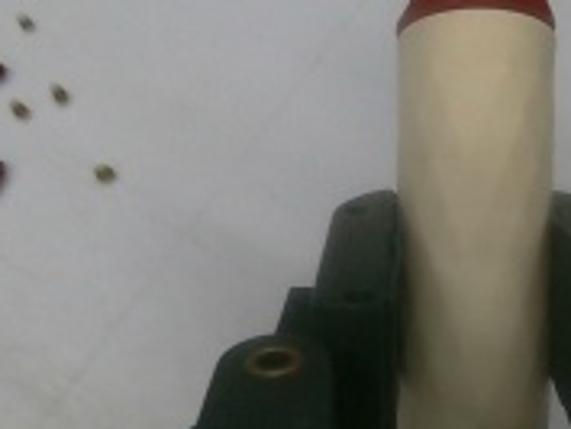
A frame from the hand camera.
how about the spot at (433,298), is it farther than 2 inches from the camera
Yes

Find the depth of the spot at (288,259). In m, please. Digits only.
0.188

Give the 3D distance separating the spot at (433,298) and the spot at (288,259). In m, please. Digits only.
0.098

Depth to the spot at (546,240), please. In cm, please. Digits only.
9.1

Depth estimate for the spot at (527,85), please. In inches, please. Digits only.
3.6

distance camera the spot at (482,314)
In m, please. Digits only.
0.089

